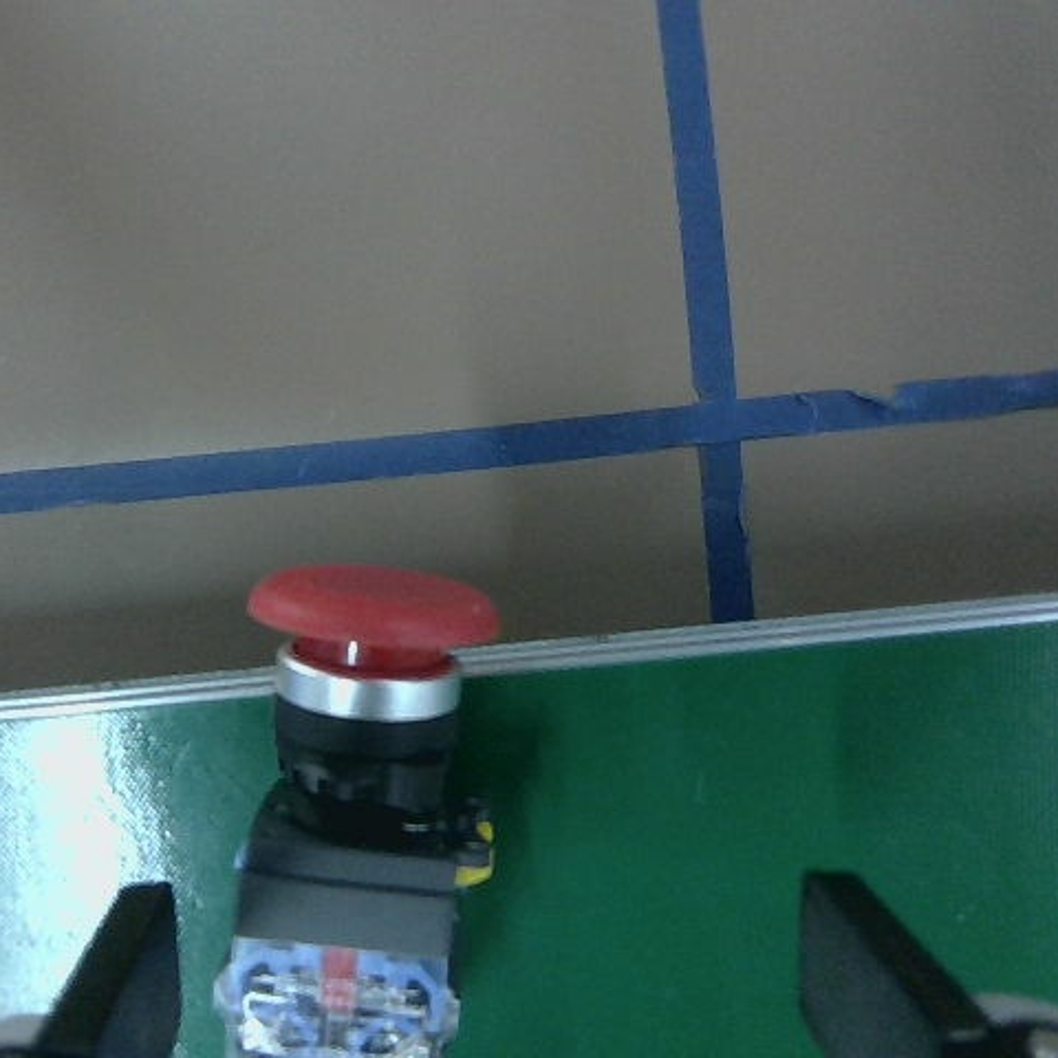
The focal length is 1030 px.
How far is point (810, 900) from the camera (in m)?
0.140
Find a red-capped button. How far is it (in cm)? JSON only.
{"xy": [360, 618], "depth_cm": 16.8}
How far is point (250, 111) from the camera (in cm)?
25.1
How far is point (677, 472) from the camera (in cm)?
24.5
